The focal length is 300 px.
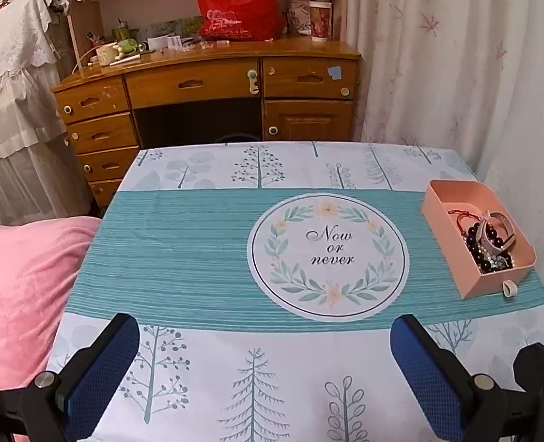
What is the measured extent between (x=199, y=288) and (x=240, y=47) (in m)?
0.929

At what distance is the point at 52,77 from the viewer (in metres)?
0.933

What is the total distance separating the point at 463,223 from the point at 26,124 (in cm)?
143.0

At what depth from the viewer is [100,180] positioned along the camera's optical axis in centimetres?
119.5

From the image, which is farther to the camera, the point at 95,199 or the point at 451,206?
the point at 95,199

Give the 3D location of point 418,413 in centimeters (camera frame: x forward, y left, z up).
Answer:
(21.5, -14.2, -18.0)

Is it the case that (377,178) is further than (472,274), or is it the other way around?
(377,178)

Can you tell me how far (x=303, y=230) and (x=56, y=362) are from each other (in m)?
0.351

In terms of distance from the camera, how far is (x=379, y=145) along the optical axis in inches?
21.59

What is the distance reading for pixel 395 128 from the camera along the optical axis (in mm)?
749

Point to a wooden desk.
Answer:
(210, 83)

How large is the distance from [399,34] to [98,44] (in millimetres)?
1280

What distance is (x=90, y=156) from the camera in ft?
3.617

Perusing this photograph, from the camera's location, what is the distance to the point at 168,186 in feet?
1.512

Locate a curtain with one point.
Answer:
[505,73]

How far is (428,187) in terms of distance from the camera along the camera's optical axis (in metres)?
0.387

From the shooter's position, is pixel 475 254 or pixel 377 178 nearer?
pixel 475 254

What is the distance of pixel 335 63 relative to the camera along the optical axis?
91.2cm

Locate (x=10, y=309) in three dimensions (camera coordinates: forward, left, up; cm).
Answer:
(40.9, 53.0, -17.5)
